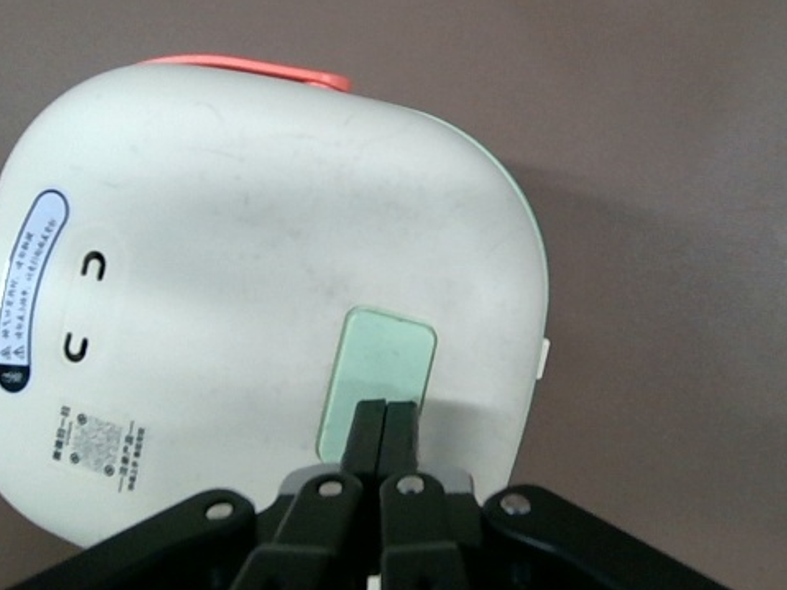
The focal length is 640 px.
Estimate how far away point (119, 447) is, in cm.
18.5
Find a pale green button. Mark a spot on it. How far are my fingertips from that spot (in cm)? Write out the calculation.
Where the fingertips would meet: at (393, 422), depth ≈ 15.5 cm
Pale green button: at (383, 360), depth ≈ 16.9 cm
Forward = object depth − fingertip depth = 16.9 − 15.5 = 1.4 cm
Right of the fingertips ≈ -0.3 cm
Down from the fingertips ≈ -1.2 cm
Total distance = √(forward² + right² + down²) = √(1.4² + (-0.3)² + (-1.2)²) = 1.9 cm
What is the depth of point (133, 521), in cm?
18.5
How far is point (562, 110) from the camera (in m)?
0.345
